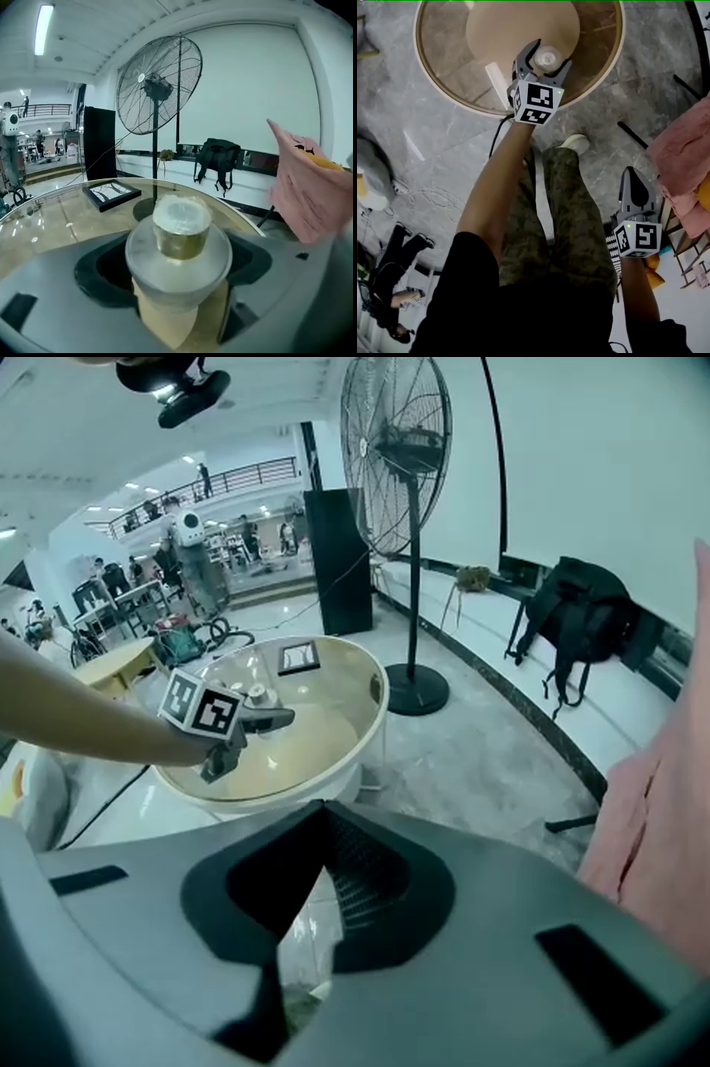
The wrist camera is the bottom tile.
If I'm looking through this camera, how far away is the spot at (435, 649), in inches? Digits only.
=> 60.5
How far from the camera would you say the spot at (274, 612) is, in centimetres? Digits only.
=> 248.3
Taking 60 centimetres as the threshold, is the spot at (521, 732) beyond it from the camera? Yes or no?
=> Yes.
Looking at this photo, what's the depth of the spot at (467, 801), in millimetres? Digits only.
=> 776
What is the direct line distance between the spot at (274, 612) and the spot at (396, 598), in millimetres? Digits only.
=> 1478
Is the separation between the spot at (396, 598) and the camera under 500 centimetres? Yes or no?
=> Yes.
